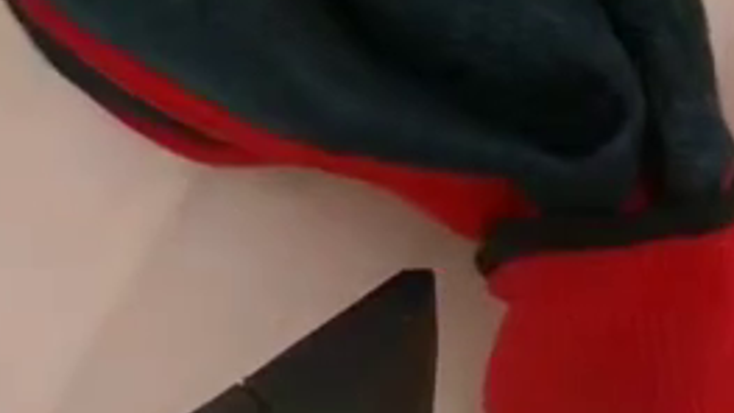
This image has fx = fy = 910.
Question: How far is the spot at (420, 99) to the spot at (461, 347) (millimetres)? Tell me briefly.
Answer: Close to 71 millimeters.

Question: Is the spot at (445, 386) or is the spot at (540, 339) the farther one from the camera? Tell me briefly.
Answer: That's the spot at (445, 386).

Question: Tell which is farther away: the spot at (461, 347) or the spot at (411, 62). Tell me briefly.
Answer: That would be the spot at (461, 347).

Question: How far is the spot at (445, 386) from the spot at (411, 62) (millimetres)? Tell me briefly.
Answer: 77 millimeters or so.

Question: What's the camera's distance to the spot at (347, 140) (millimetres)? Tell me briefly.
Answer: It's about 132 millimeters away.

